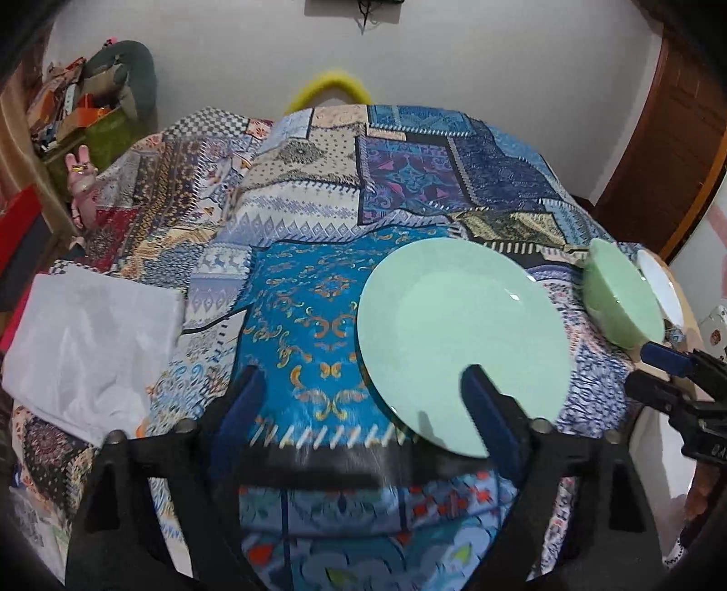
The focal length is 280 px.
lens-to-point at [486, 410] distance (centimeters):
8.2
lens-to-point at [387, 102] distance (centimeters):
113.6
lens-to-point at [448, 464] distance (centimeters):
14.4
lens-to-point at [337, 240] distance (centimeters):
34.9
